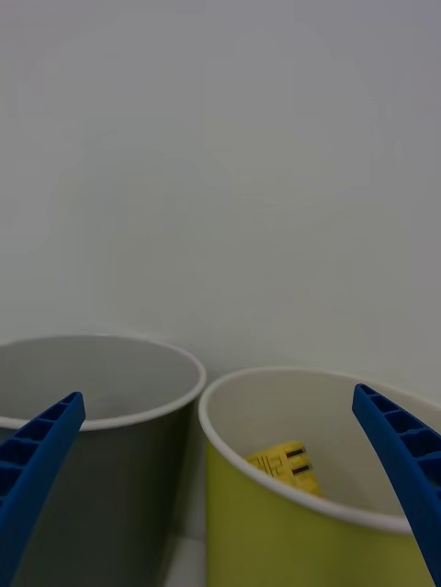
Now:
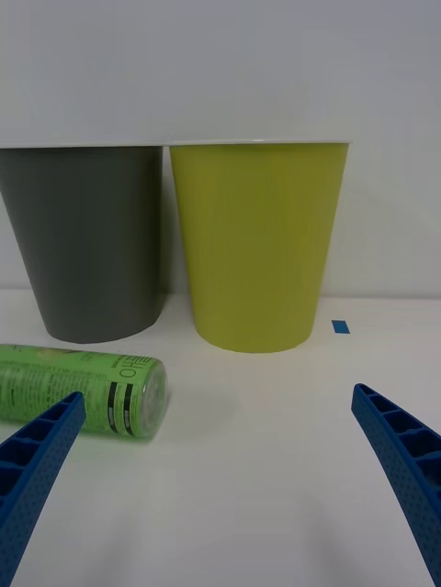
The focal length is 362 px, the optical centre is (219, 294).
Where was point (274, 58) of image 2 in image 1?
[371, 281]
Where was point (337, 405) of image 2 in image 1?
out of view
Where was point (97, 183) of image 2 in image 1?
[83, 480]
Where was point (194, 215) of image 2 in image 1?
[228, 558]
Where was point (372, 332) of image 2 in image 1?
out of view
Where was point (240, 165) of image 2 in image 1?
[324, 547]
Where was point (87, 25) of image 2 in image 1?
[136, 212]
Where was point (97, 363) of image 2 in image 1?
out of view
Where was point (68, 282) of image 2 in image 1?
out of view
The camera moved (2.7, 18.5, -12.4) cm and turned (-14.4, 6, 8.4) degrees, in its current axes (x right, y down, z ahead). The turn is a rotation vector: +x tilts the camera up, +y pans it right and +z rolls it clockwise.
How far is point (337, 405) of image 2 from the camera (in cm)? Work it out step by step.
In image 1: out of view, so can't triangulate
Estimated depth ≈ 33.6 cm
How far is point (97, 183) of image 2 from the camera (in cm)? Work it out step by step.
In image 1: (83, 480)
Lens distortion: small
Without the rotation = (83, 480) rotated by (14.4, -6, -8.4) degrees = (75, 400)
Shift in y = 400 − 183 = 217 px
Pixels from centre = 400 − 294 = 106 px
Depth = (focal length × move down − pixels from centre × move ahead) / shift = (362 × 18.5 − 106 × (-12.4)) / 217 = (6697 − (-1314.4)) / 217 = 8011.4 / 217 = 36.9 cm
